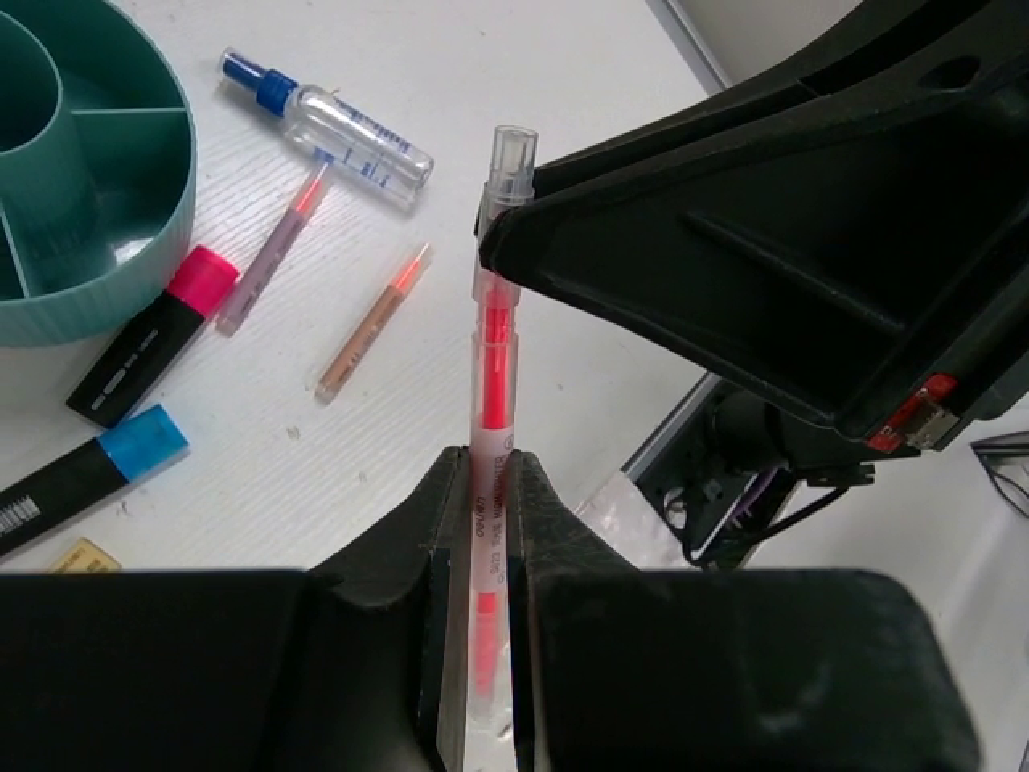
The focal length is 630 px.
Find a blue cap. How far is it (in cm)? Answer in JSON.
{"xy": [148, 441], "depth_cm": 30.5}
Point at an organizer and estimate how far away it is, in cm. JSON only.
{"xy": [98, 143], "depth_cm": 26.5}
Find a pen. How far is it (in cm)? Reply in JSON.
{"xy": [351, 353], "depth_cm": 36.8}
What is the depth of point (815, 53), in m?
0.12
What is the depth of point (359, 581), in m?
0.07
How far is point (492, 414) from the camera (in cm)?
13.7
